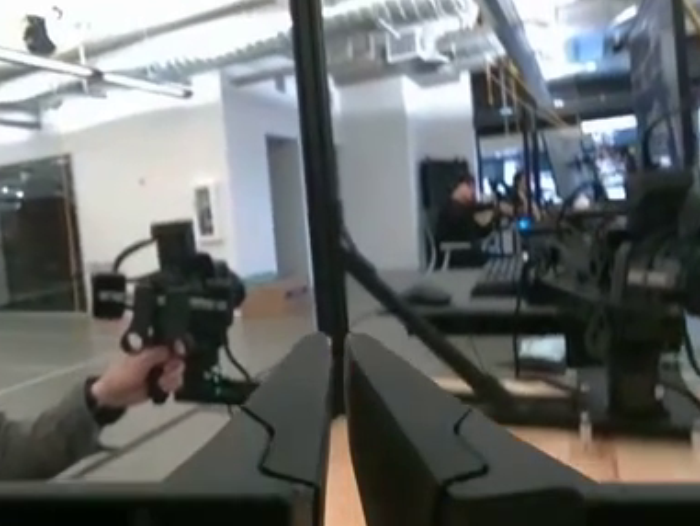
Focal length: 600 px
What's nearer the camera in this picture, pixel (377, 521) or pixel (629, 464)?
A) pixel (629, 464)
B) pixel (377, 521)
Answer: B) pixel (377, 521)
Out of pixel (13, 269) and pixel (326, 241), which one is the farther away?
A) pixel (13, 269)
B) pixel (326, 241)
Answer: A) pixel (13, 269)
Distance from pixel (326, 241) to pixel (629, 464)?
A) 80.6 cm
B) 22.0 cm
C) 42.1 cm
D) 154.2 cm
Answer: C) 42.1 cm
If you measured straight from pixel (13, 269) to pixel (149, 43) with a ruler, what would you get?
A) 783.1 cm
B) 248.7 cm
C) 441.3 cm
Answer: B) 248.7 cm
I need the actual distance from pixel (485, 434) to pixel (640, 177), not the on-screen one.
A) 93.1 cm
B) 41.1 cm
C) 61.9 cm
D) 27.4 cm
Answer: C) 61.9 cm
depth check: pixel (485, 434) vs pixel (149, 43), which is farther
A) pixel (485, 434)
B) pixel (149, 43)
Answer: B) pixel (149, 43)
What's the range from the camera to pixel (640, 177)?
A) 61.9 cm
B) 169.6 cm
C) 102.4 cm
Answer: A) 61.9 cm
